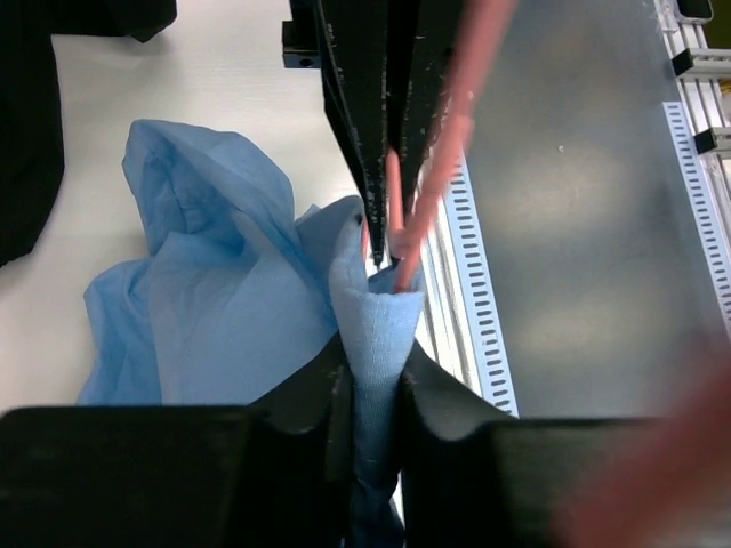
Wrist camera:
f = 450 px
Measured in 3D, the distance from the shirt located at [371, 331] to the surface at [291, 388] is 0.9 inches.
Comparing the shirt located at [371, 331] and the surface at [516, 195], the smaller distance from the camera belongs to the shirt located at [371, 331].
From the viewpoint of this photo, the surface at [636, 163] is 23.9 inches away.
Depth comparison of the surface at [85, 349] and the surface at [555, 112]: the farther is the surface at [555, 112].
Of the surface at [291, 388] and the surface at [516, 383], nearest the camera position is the surface at [291, 388].
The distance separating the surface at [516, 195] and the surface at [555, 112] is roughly 5.6 inches.
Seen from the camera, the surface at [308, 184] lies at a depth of 18.5 inches.
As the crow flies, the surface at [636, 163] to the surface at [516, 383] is 14.1 inches.
